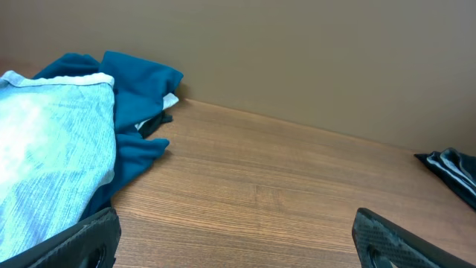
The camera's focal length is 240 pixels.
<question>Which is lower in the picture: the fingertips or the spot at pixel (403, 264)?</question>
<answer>The spot at pixel (403, 264)</answer>
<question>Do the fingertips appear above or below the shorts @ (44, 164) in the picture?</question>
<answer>Below</answer>
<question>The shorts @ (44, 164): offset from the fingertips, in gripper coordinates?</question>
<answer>Left by 205 mm, down by 67 mm, forward by 143 mm</answer>
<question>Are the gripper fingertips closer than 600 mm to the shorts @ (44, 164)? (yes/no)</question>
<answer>Yes</answer>
